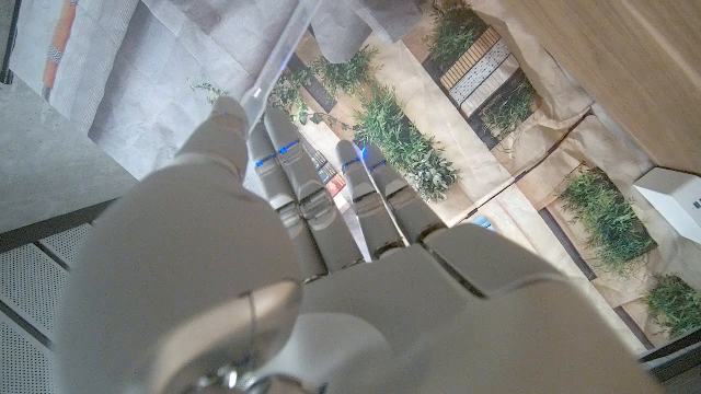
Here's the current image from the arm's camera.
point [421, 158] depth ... 51.6 centimeters
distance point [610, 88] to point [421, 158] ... 30.4 centimeters
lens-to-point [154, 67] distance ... 58.0 centimeters
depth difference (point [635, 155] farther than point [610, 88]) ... 6.8 centimeters
